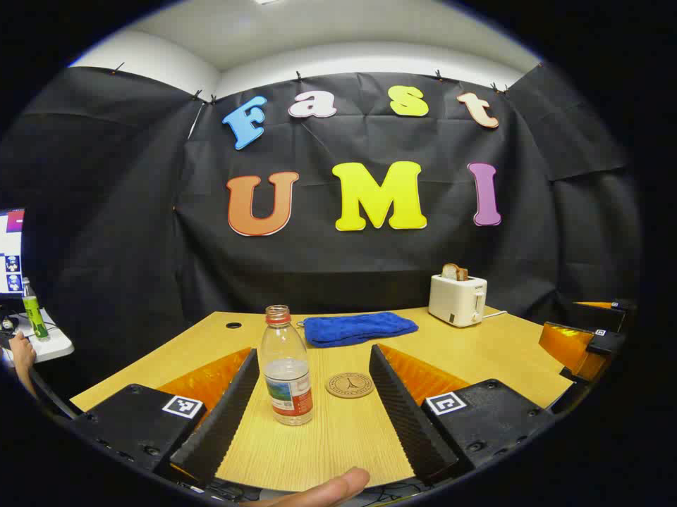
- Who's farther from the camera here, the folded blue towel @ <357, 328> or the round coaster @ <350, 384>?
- the folded blue towel
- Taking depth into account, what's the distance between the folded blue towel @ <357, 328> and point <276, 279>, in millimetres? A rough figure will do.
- about 360 millimeters
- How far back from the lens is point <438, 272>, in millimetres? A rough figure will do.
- about 803 millimeters
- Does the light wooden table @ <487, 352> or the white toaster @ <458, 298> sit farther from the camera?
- the white toaster
